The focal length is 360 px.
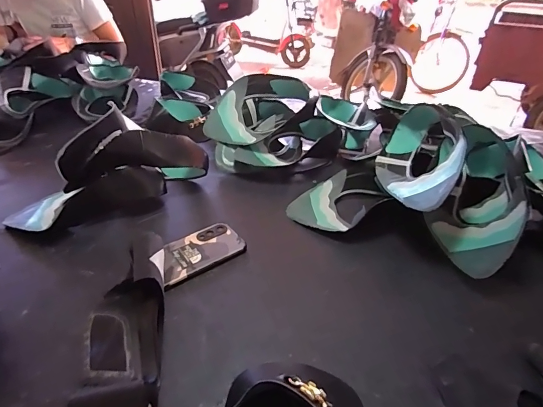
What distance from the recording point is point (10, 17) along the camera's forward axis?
1492mm

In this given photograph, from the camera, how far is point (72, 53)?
103.0cm

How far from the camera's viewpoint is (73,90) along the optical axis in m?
1.05

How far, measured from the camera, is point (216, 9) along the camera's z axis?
239.3 cm

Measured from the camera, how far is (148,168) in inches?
25.39

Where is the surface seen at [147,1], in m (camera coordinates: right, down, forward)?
(-0.730, -1.190, 2.142)

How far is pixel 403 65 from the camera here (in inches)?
104.15

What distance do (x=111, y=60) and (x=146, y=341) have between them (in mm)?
1088

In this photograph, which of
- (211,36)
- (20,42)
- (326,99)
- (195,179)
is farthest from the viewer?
(211,36)

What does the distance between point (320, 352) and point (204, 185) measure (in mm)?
398

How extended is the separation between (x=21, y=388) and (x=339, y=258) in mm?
429

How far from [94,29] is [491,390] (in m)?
1.66

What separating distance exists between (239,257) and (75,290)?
9.07 inches

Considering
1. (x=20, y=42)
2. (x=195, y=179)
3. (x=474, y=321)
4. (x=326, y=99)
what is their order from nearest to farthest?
1. (x=474, y=321)
2. (x=195, y=179)
3. (x=326, y=99)
4. (x=20, y=42)

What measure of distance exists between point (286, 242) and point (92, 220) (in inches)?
12.93

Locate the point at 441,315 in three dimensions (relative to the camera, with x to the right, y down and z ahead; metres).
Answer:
(0.232, 0.152, 0.497)

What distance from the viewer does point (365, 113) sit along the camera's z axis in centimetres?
87.0

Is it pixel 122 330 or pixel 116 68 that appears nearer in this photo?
pixel 122 330

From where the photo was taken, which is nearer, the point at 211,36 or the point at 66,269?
the point at 66,269

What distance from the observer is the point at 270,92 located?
839 millimetres

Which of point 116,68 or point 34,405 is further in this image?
point 116,68

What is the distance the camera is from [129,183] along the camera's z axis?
63.6cm

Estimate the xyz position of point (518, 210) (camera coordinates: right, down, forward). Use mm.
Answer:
(348, 9, 513)
